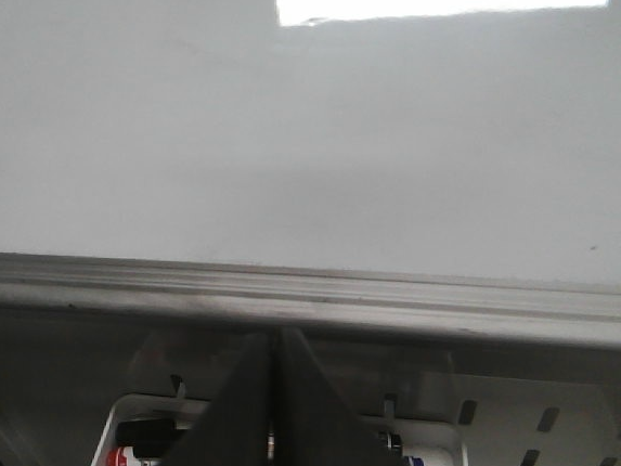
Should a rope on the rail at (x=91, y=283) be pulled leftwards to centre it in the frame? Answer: No.
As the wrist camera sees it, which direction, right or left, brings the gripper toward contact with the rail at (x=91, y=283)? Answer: Left.
